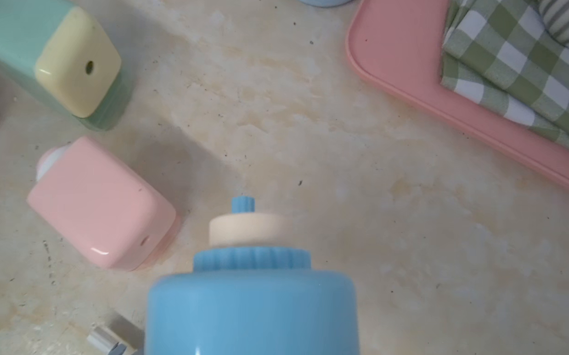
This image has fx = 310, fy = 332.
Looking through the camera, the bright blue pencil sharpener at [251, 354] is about 62 mm away.
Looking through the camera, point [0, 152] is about 238 mm away.
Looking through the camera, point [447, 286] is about 264 mm away.
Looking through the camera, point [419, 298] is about 258 mm away.
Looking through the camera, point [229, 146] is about 267 mm away.
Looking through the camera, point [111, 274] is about 227 mm away.
